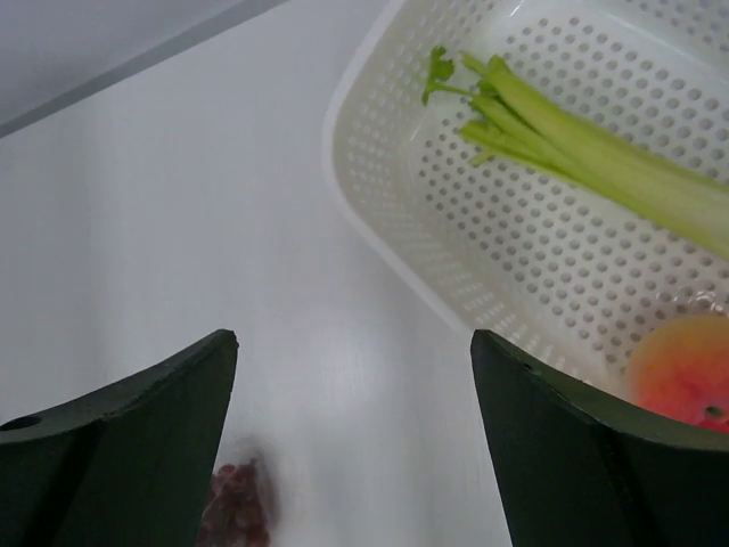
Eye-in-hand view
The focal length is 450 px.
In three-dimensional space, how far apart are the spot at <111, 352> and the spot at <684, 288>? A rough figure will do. About 23 inches.
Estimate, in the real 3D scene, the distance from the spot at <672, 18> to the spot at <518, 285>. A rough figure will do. About 8 inches.
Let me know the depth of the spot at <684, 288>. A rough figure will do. About 11 inches.
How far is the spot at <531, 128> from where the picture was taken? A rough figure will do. About 12 inches.
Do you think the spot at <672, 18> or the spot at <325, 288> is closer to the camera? The spot at <672, 18>.
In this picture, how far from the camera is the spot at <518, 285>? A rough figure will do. About 13 inches.
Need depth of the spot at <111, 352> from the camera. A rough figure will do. About 22 inches.
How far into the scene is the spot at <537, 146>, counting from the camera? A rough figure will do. About 12 inches.
